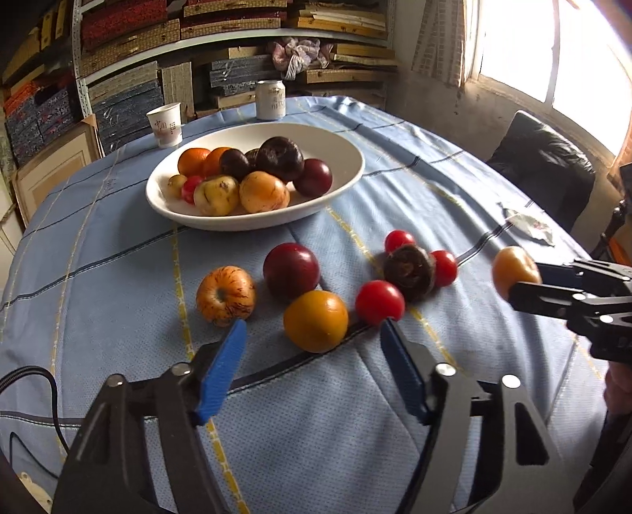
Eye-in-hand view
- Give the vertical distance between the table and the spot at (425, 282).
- 22 mm.
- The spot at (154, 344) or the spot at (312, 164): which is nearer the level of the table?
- The spot at (154, 344).
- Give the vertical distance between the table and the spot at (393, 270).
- 17 mm.
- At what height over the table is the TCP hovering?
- 25 mm.
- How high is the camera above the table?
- 146 mm.
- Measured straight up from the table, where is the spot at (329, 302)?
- 31 mm.
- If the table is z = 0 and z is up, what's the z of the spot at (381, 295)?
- 25 mm.
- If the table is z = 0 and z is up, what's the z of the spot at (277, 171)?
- 47 mm.
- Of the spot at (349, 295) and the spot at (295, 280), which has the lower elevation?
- The spot at (349, 295).
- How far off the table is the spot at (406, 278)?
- 19 mm.
